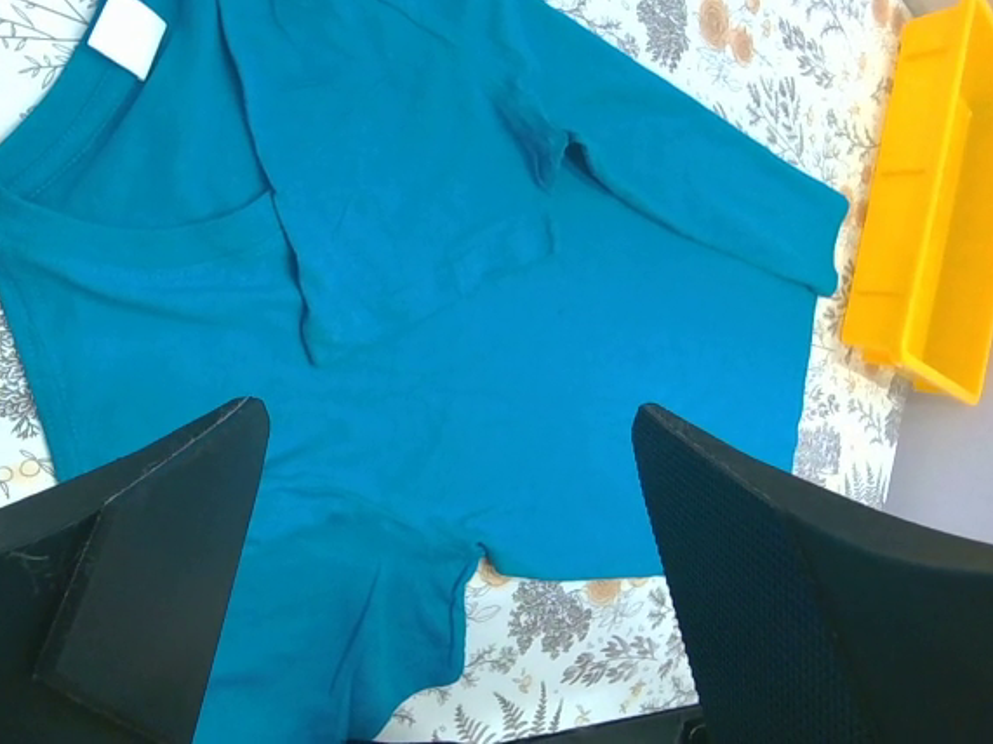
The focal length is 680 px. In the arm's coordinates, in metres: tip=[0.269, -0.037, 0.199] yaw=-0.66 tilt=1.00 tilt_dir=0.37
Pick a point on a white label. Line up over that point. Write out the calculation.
White label: at (126, 35)
Where the gripper would land: (184, 350)
Offset right in the picture ≈ -0.022 m
Offset up in the picture ≈ 0.125 m
Picture right, in the arm's axes = (cos(yaw), sin(yaw)) = (cos(-0.66), sin(-0.66)) = (0.790, -0.613)
Picture up, in the arm's axes = (-sin(yaw), cos(yaw)) = (0.613, 0.790)
Move = offset right · picture right + offset up · picture up = -0.022 · (0.790, -0.613) + 0.125 · (0.613, 0.790) = (0.059, 0.112) m
Target = tip + move = (0.269, -0.037) + (0.059, 0.112) = (0.328, 0.075) m
Distance to move = √(0.059² + 0.112²) = 0.127 m
Lined up already (within 0.02 m)? 0.127 ≥ 0.02, so no
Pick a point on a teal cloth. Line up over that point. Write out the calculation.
Teal cloth: at (388, 205)
Where the gripper would land: (184, 350)
Offset right in the picture ≈ 0.100 m
Offset up in the picture ≈ 0.067 m
Picture right, in the arm's axes = (cos(yaw), sin(yaw)) = (cos(-0.66), sin(-0.66)) = (0.790, -0.613)
Picture up, in the arm's axes = (-sin(yaw), cos(yaw)) = (0.613, 0.790)
Move = offset right · picture right + offset up · picture up = 0.100 · (0.790, -0.613) + 0.067 · (0.613, 0.790) = (0.120, -0.008) m
Target = tip + move = (0.269, -0.037) + (0.120, -0.008) = (0.389, -0.045) m
Distance to move = √(0.120² + (-0.008)²) = 0.120 m
Lined up already (within 0.02 m)? 0.120 ≥ 0.02, so no
